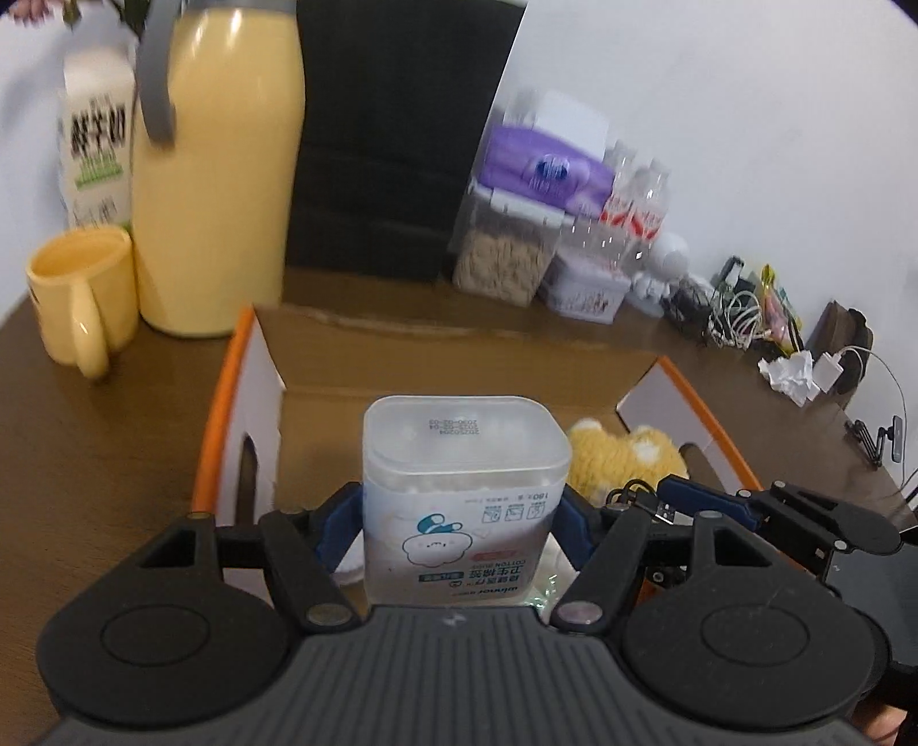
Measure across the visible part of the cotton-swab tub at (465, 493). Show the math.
True size ≈ 5.6 cm
Edge pixels: (363, 500), (560, 500)
Size in the image = 560 - 363 = 197 px
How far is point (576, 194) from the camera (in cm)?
39.7
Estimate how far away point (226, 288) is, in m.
0.288
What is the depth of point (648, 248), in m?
0.569
